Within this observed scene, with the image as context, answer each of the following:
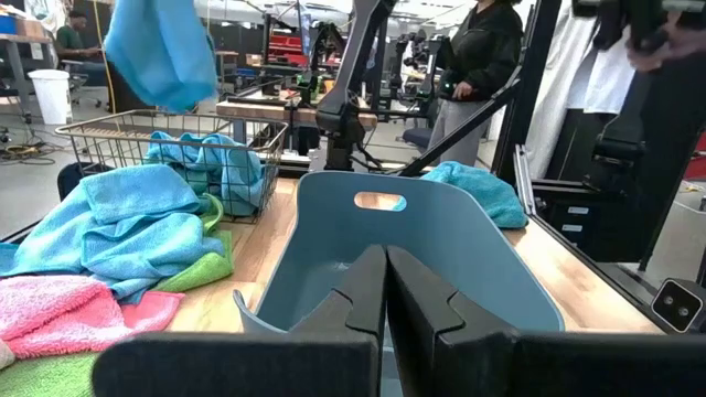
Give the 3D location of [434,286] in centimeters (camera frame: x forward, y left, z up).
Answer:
(7.7, -1.7, -1.8)

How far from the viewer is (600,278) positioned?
0.485 m

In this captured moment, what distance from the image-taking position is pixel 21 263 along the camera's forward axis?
1.203ft

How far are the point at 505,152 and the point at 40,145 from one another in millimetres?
4587

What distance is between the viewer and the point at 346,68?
0.715m

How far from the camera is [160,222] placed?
432mm

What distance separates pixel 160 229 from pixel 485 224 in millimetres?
364

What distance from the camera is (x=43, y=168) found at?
3.169 metres

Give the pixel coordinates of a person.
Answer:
[480, 55]

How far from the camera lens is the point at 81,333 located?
0.264 meters

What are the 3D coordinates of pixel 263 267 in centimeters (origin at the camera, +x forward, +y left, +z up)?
(44.4, 11.5, -8.2)

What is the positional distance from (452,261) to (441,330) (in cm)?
34.6

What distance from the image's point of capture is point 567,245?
1.862 feet

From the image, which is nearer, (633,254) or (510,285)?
(510,285)

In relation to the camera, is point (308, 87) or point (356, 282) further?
point (308, 87)

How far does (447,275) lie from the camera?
1.310 feet

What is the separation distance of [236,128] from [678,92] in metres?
2.369

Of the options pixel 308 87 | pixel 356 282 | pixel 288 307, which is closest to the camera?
pixel 356 282
